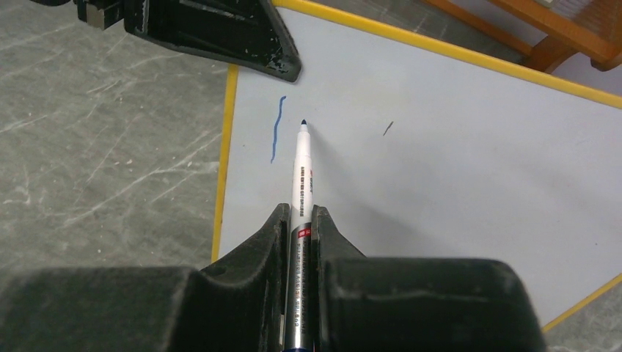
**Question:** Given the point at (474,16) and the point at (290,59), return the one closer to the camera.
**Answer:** point at (290,59)

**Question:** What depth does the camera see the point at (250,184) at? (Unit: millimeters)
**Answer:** 251

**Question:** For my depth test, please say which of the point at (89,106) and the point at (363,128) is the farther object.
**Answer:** point at (89,106)

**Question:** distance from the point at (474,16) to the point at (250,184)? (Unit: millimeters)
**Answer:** 479

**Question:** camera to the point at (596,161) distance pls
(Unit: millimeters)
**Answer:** 212

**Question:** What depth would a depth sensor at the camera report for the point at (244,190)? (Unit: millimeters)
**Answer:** 254

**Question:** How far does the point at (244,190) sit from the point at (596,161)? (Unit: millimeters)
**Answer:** 251

